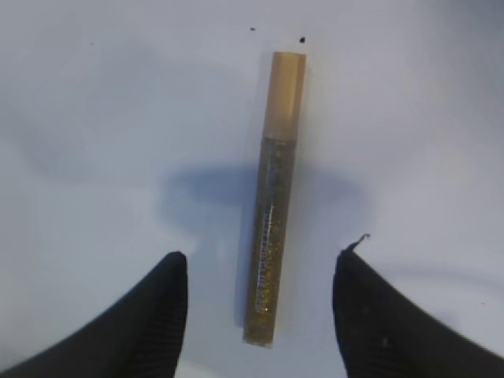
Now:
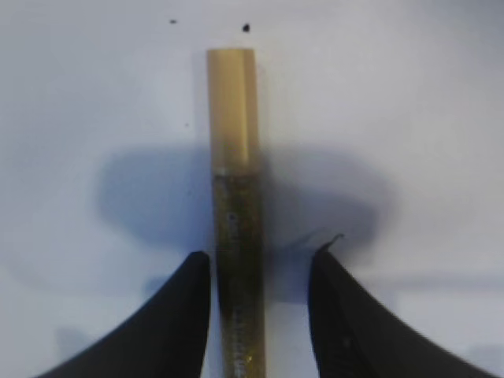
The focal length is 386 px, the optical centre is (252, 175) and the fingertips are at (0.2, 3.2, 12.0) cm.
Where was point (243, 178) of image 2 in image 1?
[285, 142]
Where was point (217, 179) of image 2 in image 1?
[266, 140]
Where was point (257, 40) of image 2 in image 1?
[308, 49]
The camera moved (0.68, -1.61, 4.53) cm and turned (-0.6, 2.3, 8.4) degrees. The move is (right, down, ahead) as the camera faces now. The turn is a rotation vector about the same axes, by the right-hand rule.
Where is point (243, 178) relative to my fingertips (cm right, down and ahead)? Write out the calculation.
Same point in image 1: (285, 142)
Lens distortion: small
Corrected for the turn = (285, 142) rotated by (0.6, -2.3, -8.4) degrees = (264, 135)
Parallax in y = 135 - 178 = -43 px
Pixels from centre = 135 - 175 = -40 px
Depth = (focal length × move down - pixels from centre × move ahead) / parallax = (386 × (-1.61) - (-40) × 4.53) / (-43) = (-621.46 - (-181.2)) / (-43) = -440.26 / (-43) = 10.2 cm
Right of the camera = (x - centre x) × depth / focal length = (243 - 252) × 10.2 / 386 = -0.2 cm
Down from the camera = (y - centre y) × depth / focal length = (178 - 175) × 10.2 / 386 = 0.1 cm
Offset = (right, down, depth) - fingertips = (-0.2, 0.1, 10.2) - (0.2, 3.2, 12.0) = (-0.4, -3.1, -1.8) cm
Would closing now pinch that exact spot? no
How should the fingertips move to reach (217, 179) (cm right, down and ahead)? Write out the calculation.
Same point in image 1: (266, 140)
Lens distortion: small
Corrected for the turn = (266, 140) rotated by (0.6, -2.3, -8.4) degrees = (245, 135)
Parallax in y = 135 - 179 = -44 px
Pixels from centre = 135 - 175 = -40 px
Depth = (focal length × move down - pixels from centre × move ahead) / parallax = (386 × (-1.61) - (-40) × 4.53) / (-44) = (-621.46 - (-181.2)) / (-44) = -440.26 / (-44) = 10.0 cm
Right of the camera = (x - centre x) × depth / focal length = (217 - 252) × 10.0 / 386 = -0.9 cm
Down from the camera = (y - centre y) × depth / focal length = (179 - 175) × 10.0 / 386 = 0.1 cm
Offset = (right, down, depth) - fingertips = (-0.9, 0.1, 10.0) - (0.2, 3.2, 12.0) = (-1.1, -3.1, -2.0) cm
Would closing now pinch that exact spot? no
